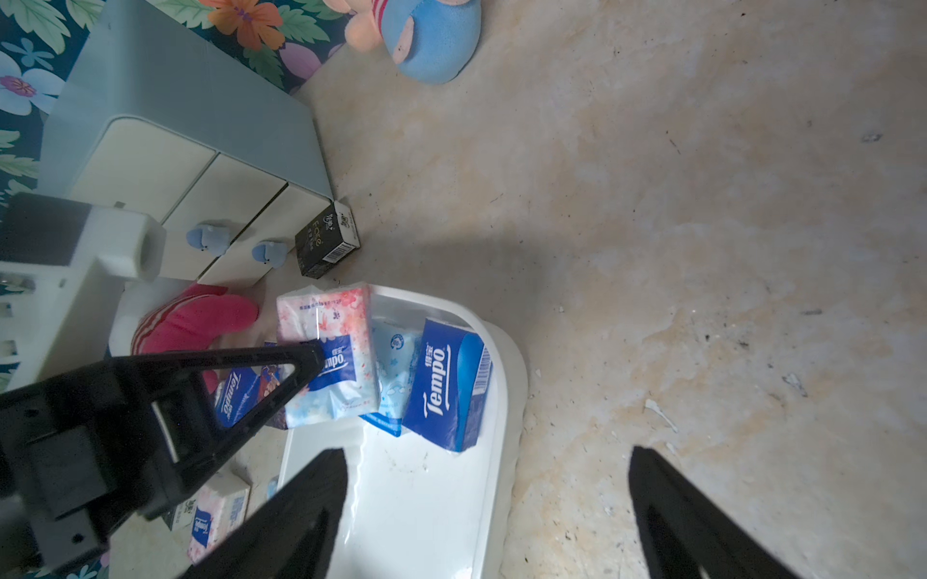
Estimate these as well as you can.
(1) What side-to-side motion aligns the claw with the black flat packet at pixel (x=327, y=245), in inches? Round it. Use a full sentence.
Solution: The side offset from the fingertips to the black flat packet at pixel (x=327, y=245) works out to 6 in left.
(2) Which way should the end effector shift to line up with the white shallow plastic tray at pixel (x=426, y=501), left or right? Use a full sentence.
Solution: From the hand's current position, the white shallow plastic tray at pixel (x=426, y=501) is to the left.
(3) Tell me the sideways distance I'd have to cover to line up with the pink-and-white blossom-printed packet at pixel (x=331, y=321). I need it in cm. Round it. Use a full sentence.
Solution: To line the gripper up with the pink-and-white blossom-printed packet at pixel (x=331, y=321), it needs to move 9 cm left.
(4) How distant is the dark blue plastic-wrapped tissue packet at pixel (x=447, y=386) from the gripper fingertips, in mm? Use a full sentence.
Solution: From the fingertips, the distance to the dark blue plastic-wrapped tissue packet at pixel (x=447, y=386) comes to 110 mm.
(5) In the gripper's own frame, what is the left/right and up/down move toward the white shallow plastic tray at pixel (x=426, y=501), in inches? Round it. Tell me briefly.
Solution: It's 1 in left and 6 in down.
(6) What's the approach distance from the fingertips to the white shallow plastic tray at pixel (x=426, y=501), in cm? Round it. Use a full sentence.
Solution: Measured along the approach axis, the fingertips are short of the white shallow plastic tray at pixel (x=426, y=501) by 9 cm.
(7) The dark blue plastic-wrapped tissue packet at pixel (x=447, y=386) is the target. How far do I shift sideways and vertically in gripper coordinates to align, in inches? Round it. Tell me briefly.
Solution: It's 1 in left and 2 in down.
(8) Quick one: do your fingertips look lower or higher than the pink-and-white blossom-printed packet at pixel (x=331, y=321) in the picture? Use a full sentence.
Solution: In the picture, the fingertips appear lower than the pink-and-white blossom-printed packet at pixel (x=331, y=321).
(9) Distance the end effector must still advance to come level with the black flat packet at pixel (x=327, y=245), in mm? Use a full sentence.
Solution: The gripper's remaining advance to be level with the black flat packet at pixel (x=327, y=245) is 229 mm.
